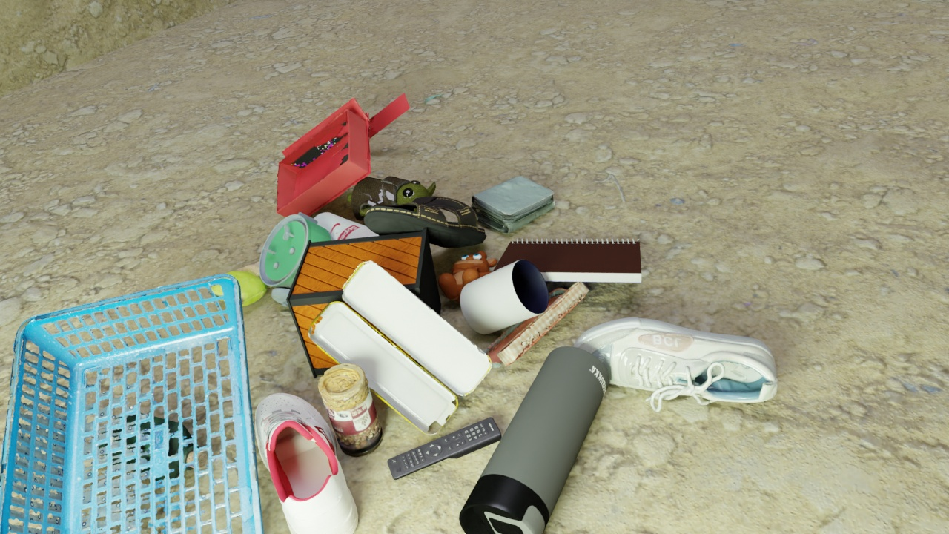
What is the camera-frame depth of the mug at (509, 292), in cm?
95.7
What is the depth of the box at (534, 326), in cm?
95.3
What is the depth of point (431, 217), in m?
1.025
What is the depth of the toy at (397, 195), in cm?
125.9
